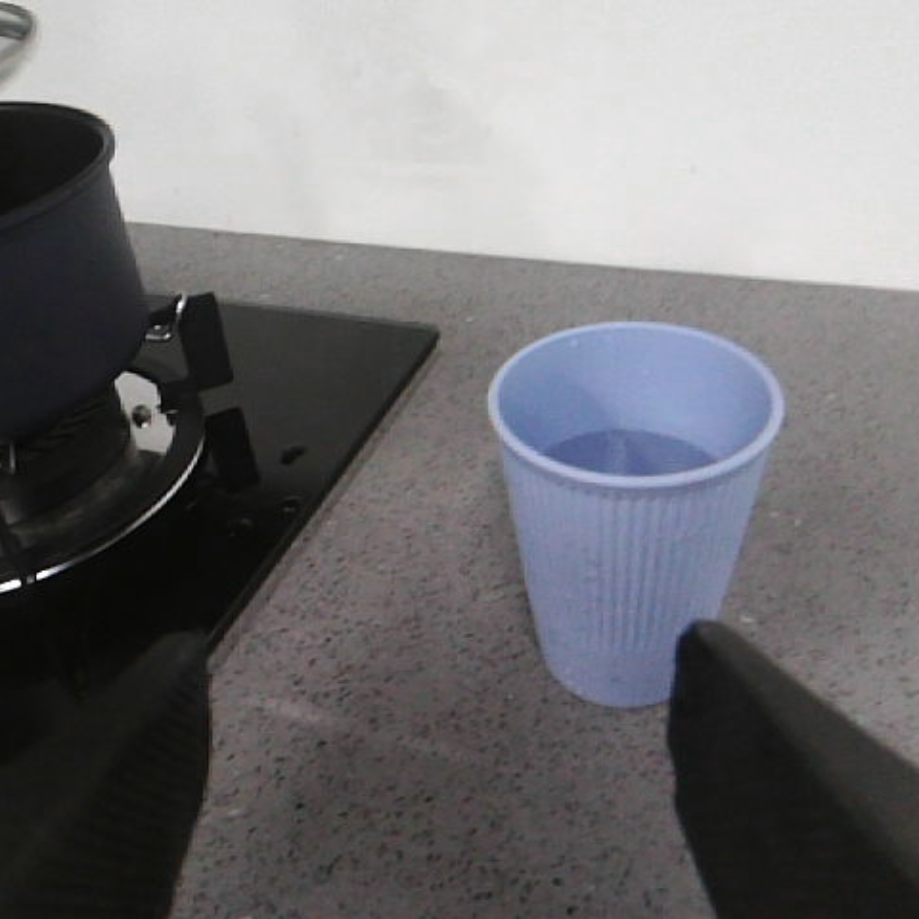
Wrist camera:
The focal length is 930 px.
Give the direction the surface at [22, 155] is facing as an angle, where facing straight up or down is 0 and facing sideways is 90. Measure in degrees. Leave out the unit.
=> 81
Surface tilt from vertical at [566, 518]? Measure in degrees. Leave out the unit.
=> 6
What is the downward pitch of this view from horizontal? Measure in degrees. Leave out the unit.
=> 38
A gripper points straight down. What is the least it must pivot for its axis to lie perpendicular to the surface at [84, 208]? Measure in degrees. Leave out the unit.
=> 81
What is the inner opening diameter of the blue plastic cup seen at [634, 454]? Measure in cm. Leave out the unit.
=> 7.7
